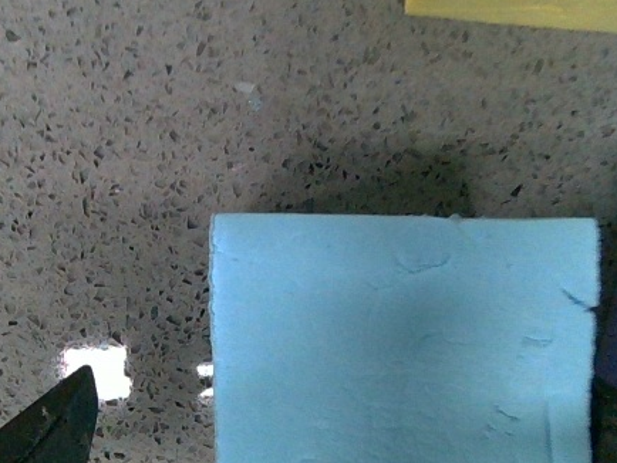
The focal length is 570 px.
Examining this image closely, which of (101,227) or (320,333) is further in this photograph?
(101,227)

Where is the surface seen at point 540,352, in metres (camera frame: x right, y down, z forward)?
(0.034, 0.018, 0.084)

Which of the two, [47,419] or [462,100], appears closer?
[47,419]

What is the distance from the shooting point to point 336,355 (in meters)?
0.082

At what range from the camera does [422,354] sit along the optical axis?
3.26 inches

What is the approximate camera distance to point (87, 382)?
0.092 metres

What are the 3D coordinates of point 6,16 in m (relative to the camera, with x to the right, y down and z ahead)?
(-0.072, -0.051, 0.131)

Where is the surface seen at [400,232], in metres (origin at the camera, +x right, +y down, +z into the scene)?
(0.013, 0.000, 0.082)

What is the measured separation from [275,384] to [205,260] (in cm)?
5.9

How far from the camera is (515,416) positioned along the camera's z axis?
0.084m

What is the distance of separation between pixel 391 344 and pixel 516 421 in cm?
2.2

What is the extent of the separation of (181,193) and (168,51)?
0.110 ft

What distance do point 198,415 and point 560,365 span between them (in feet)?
0.284

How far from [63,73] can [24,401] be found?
81 millimetres

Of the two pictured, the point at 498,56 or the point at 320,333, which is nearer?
the point at 320,333

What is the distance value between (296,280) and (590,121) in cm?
9.4

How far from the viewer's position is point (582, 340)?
0.084 meters

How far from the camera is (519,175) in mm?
137

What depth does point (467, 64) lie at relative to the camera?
0.136 m

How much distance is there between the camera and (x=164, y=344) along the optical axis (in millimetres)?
136

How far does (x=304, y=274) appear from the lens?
82mm
